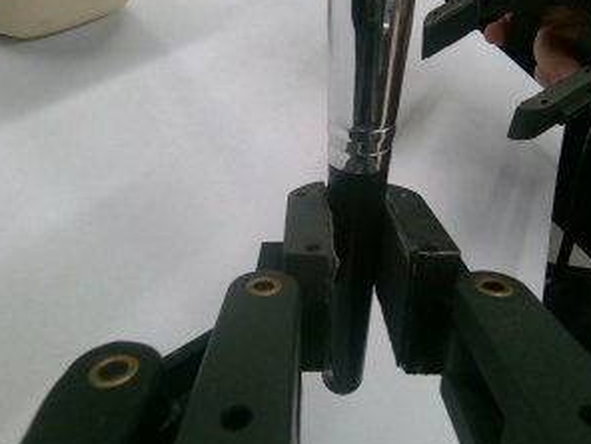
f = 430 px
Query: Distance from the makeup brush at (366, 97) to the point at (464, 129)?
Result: 11.0 in
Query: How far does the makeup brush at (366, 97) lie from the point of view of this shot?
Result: 3.2 in
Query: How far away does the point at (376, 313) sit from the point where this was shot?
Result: 7.9 in
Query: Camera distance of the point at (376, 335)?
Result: 7.7 in
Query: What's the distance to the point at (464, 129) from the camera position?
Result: 13.0 in
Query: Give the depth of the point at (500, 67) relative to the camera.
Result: 16.8 in
